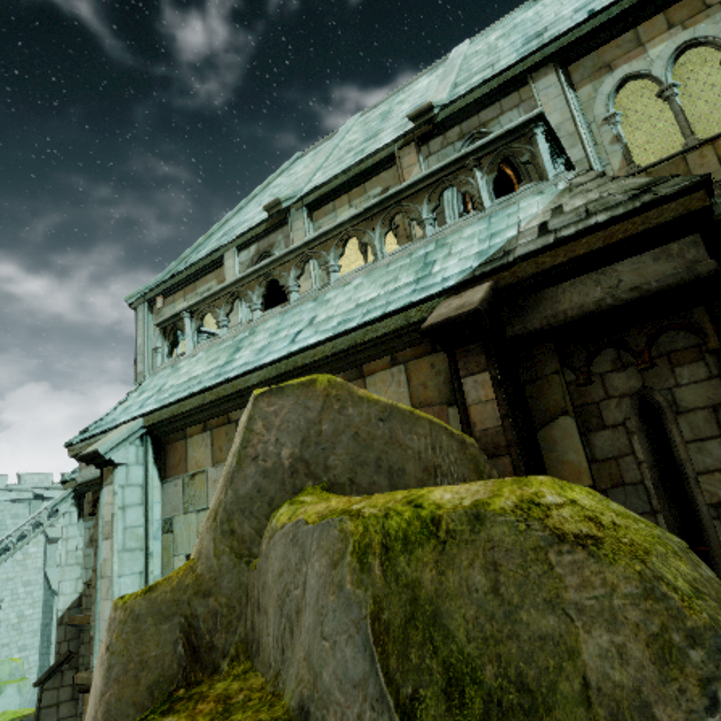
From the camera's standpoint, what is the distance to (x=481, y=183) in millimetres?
7480

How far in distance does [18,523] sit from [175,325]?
3445 centimetres

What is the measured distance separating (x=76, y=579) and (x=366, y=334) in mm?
12576

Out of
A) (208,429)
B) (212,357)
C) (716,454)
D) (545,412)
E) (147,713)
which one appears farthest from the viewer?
(212,357)

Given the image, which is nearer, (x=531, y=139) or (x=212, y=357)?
(x=531, y=139)

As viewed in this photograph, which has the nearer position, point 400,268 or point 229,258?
point 400,268

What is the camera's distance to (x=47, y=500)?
39.3m

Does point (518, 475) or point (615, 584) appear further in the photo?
point (518, 475)

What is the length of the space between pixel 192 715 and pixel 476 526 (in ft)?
6.72

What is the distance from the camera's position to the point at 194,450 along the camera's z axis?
907cm

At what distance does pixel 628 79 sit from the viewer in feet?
28.6

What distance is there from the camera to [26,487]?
38089mm

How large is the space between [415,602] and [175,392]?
7.99m

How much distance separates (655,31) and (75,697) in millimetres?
19468

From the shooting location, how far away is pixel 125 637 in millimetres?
3959

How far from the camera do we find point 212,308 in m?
11.0

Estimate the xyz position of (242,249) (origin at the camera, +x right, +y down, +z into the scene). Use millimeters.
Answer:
(-3278, -3161, 14432)

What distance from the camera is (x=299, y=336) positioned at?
7.95 metres

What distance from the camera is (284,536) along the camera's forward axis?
11.4 feet

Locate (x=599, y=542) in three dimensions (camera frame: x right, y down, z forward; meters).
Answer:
(1.05, 0.79, 2.28)

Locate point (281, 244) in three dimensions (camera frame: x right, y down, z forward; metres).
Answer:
(-2.04, -3.06, 13.37)

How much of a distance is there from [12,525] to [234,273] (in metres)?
33.6

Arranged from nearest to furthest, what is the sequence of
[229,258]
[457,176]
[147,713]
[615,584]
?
[615,584] < [147,713] < [457,176] < [229,258]
